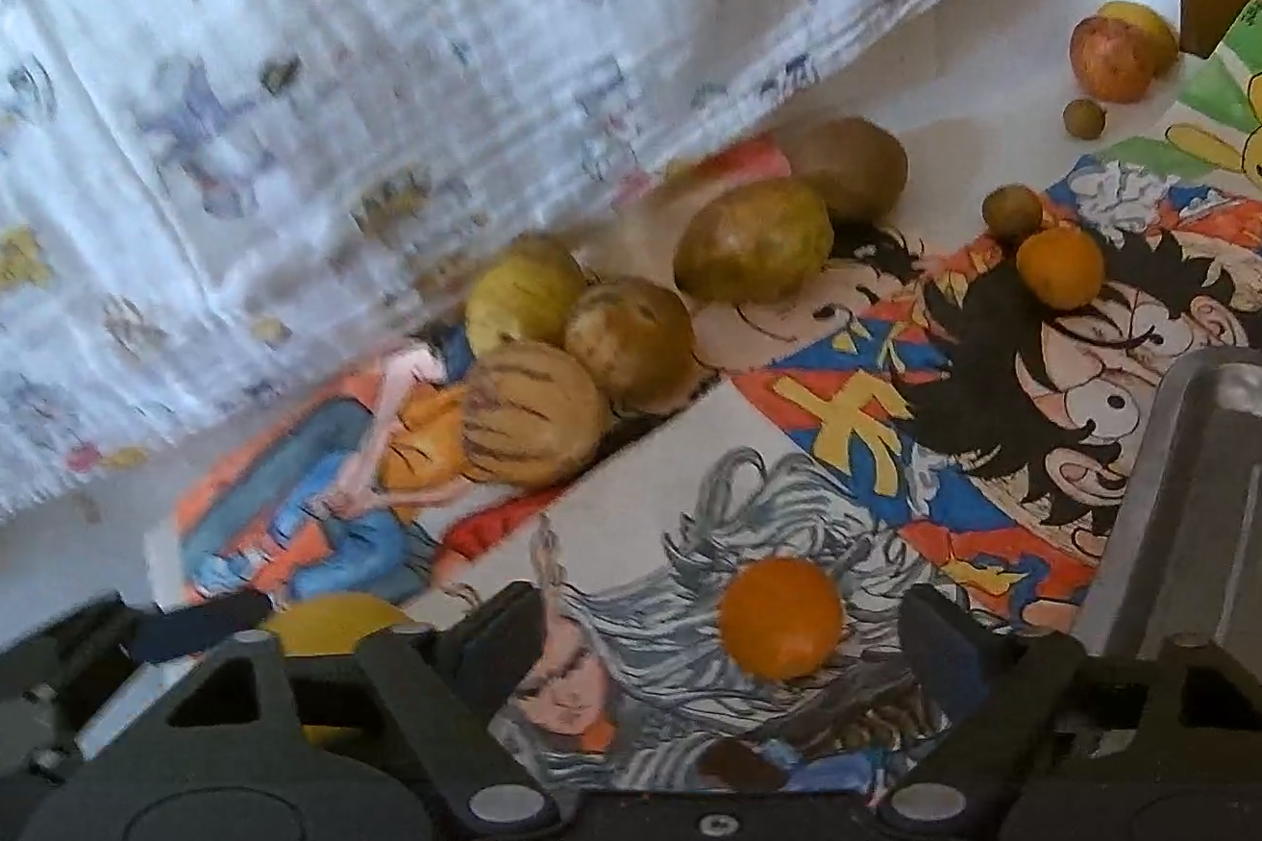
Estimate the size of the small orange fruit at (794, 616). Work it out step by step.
Actual size ~ 3.4 cm
Opposite edges: (720, 633), (842, 606)
Apparent size = sqrt((842 - 720)**2 + (633 - 606)**2) = 125 px
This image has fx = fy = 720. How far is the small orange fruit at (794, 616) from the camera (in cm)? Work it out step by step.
Depth = focal length * actual size / apparent size = 720 * 3.4 / 125 = 19.6 cm
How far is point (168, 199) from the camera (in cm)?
21.2
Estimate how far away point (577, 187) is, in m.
0.314
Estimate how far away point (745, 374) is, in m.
0.270
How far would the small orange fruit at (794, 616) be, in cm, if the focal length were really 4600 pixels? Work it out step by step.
Depth = focal length * actual size / apparent size = 4600 * 3.4 / 125 = 125.1 cm
